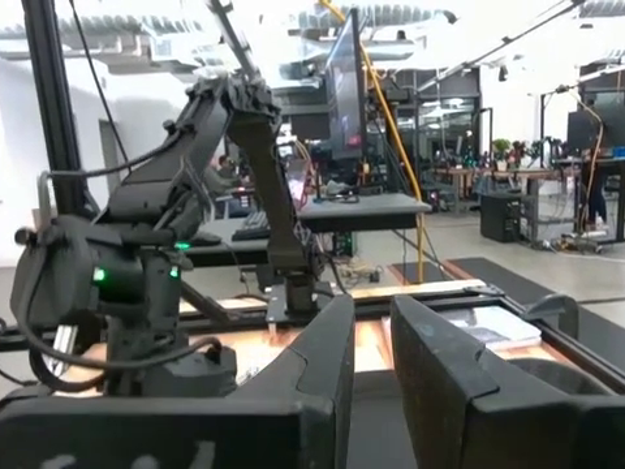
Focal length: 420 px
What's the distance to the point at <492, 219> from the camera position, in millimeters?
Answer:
4540 millimeters.
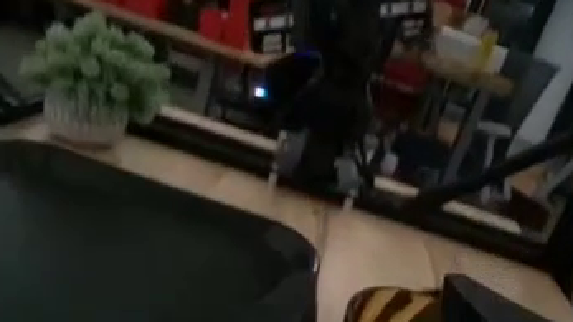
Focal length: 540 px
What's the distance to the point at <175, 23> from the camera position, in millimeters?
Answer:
2381 millimeters.
